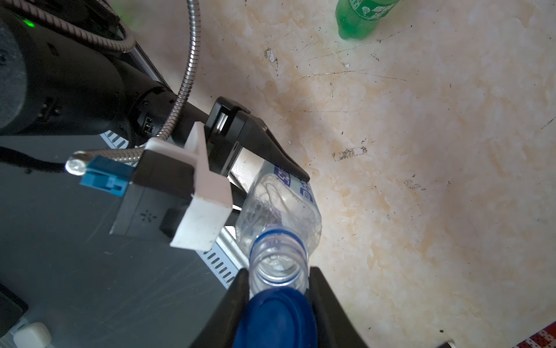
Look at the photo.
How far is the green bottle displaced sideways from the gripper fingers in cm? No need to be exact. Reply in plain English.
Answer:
Roughly 9 cm right.
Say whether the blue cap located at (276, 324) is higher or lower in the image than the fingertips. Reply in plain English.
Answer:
In the image, the blue cap located at (276, 324) appears lower than the fingertips.
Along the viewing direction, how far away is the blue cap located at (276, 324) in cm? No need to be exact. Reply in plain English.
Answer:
7 cm, roughly.
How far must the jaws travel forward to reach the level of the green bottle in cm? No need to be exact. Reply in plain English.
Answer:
Around 22 cm forward.
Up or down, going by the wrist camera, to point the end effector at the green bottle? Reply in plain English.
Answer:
Go up.
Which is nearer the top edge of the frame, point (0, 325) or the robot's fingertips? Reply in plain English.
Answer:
The robot's fingertips are closer to the top edge than point (0, 325).
